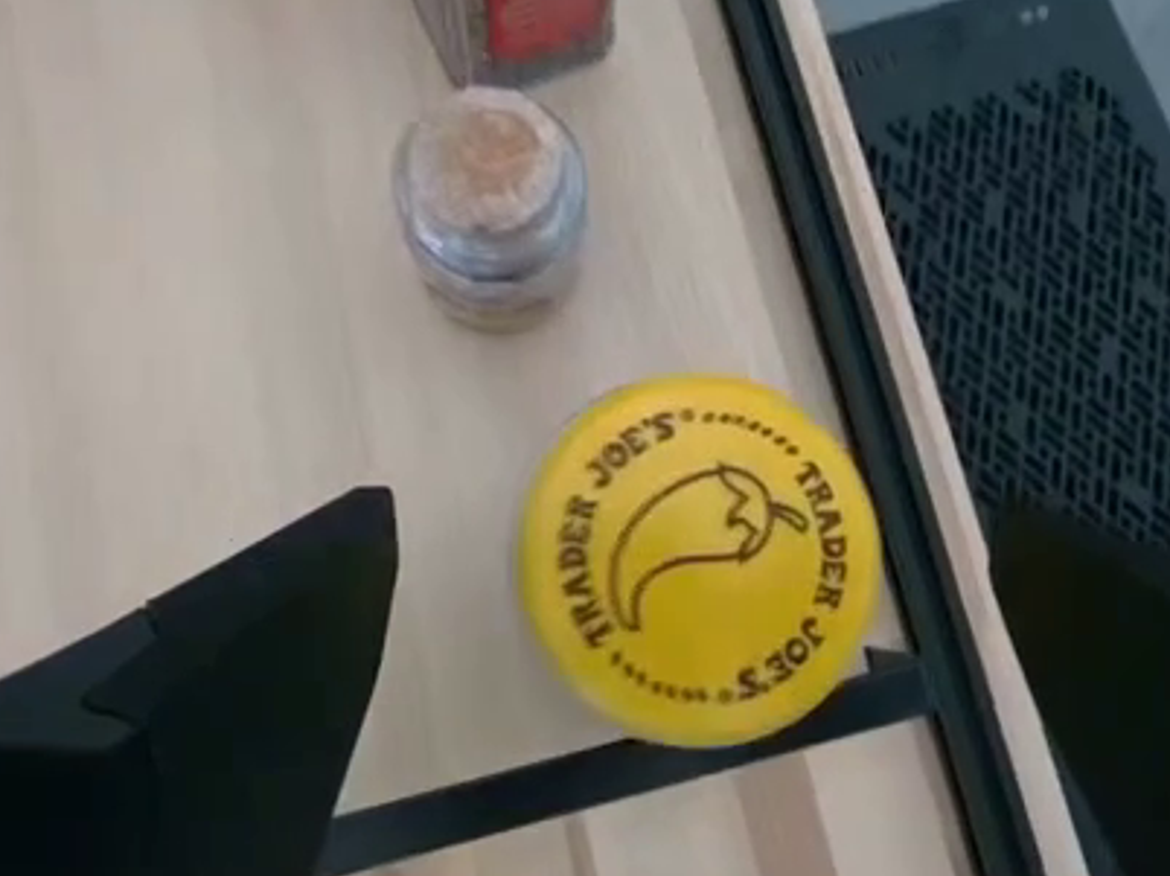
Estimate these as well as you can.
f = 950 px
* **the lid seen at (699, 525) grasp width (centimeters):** 5
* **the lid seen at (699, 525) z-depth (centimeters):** 12
